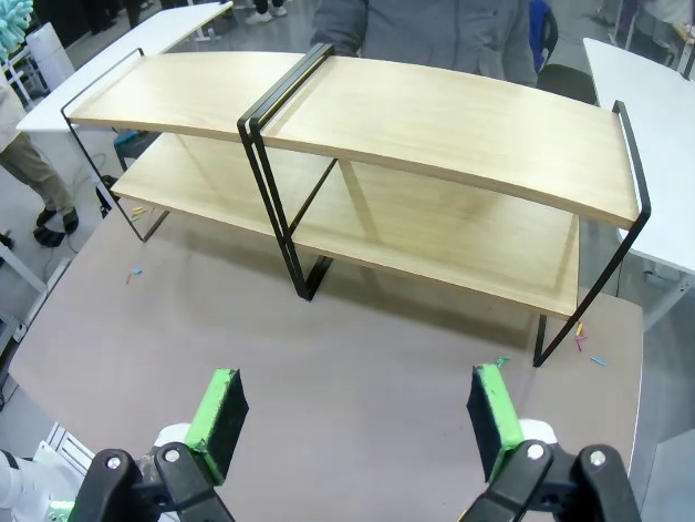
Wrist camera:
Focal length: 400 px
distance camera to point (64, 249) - 2.009 m
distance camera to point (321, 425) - 0.553 m
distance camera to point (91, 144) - 2.498 m
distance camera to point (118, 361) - 0.638 m
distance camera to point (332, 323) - 0.649 m
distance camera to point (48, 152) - 2.747 m
